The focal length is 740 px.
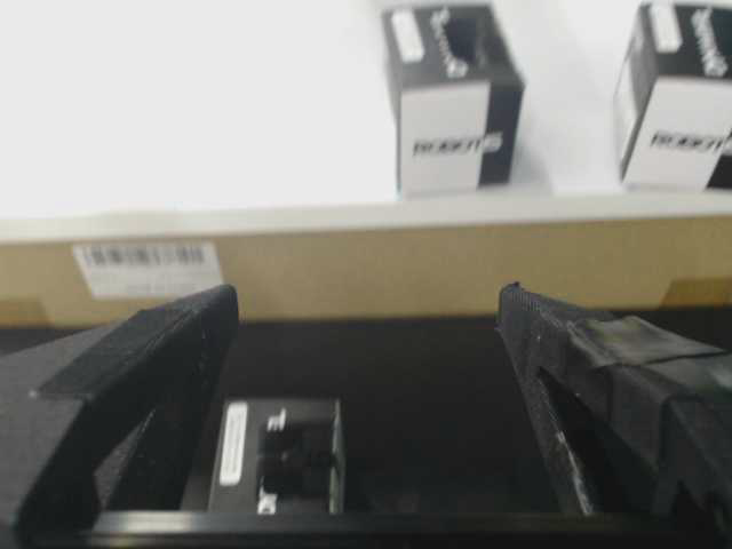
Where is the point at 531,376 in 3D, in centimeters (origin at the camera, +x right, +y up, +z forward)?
(3.4, -1.8, 14.8)

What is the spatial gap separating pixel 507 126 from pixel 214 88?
0.517ft

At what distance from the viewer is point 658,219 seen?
36.7 cm

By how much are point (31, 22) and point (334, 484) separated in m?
0.320

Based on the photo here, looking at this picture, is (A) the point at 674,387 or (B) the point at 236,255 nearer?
(A) the point at 674,387

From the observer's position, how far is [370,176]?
1.092 ft

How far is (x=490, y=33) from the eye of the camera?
0.308 m

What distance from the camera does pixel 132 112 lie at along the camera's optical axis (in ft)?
1.211

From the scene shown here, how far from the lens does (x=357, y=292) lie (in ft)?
1.332

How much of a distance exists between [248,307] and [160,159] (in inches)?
4.03

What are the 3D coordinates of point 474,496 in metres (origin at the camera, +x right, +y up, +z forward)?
(0.054, -0.102, 0.358)

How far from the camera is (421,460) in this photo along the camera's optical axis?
37.1 centimetres

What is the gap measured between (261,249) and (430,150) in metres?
0.114

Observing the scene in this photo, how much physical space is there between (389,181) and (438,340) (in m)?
0.118

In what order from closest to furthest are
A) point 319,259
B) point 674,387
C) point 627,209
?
point 674,387
point 627,209
point 319,259

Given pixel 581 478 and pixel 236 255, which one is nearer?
pixel 581 478

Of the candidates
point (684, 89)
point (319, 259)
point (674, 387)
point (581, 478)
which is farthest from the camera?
point (319, 259)

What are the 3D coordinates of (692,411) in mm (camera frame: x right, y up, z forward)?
(40, -15, 89)

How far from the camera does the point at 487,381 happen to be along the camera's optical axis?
0.399 meters

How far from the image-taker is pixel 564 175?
33.1cm

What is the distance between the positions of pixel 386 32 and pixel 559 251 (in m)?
0.146

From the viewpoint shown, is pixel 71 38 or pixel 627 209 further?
pixel 71 38

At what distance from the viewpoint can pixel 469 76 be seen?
288 mm
